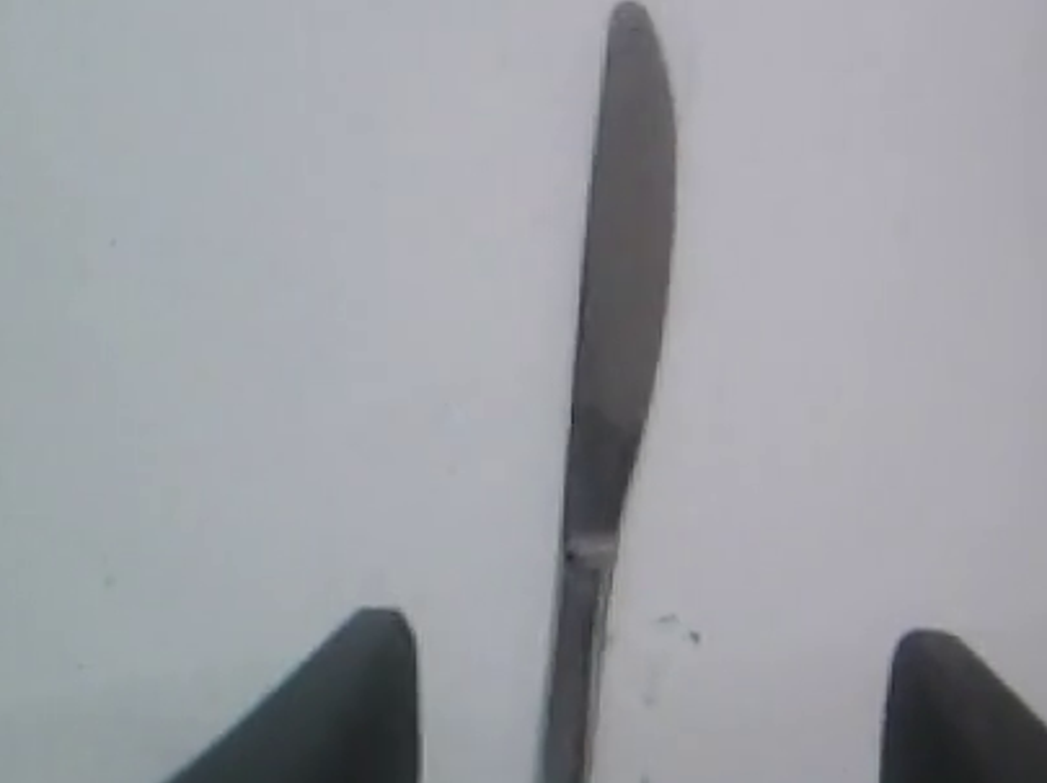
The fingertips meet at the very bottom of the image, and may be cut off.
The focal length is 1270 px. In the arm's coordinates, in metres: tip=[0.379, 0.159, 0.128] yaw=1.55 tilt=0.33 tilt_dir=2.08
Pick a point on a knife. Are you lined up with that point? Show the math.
Knife: pixel (634, 169)
Where the gripper would land: (472, 475)
Offset right in the image ≈ 0.031 m
Offset up in the image ≈ 0.057 m
Image right, in the arm's axes = (cos(yaw), sin(yaw)) = (cos(1.55), sin(1.55)) = (0.021, 1.000)
Image up, in the arm's axes = (-sin(yaw), cos(yaw)) = (-1.000, 0.021)
Move = offset right × image right + offset up × image up = 0.031 × (0.021, 1.000) + 0.057 × (-1.000, 0.021) = (-0.056, 0.032) m
New position = tip + move = (0.379, 0.159) + (-0.056, 0.032) = (0.323, 0.191) m
Distance to move = √((-0.056)² + 0.032²) = 0.064 m
Lined up (within 0.02 m)? 0.064 ≥ 0.02, so no
